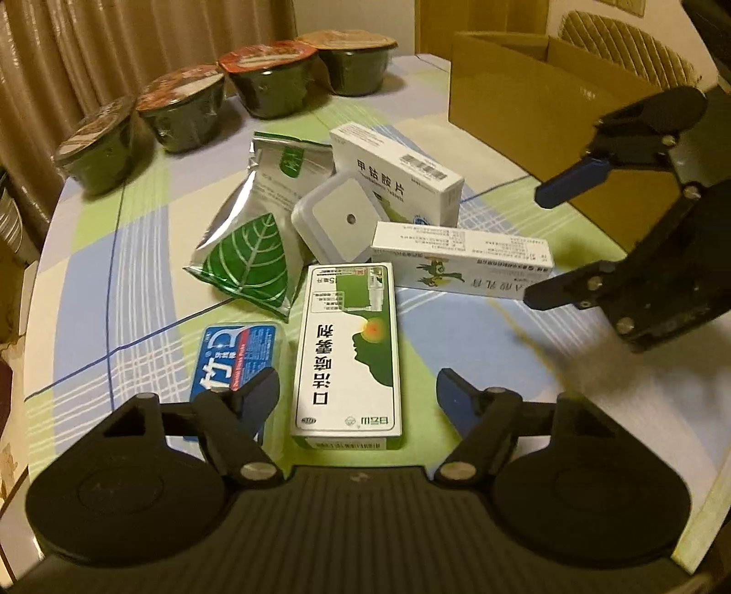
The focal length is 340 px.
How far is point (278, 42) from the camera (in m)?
0.437
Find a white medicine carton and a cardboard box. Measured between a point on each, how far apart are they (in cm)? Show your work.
White medicine carton: at (417, 190), depth ≈ 22.0 cm
Cardboard box: at (440, 258), depth ≈ 21.6 cm
Gap across the image ≈ 4.9 cm
Depth gap = 22.0 - 21.6 = 0.4 cm
Total distance = sqrt(gap across the image^2 + depth gap^2) = sqrt(4.9^2 + 0.4^2) = 4.9 cm
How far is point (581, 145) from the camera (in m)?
0.245
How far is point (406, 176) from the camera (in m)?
0.219
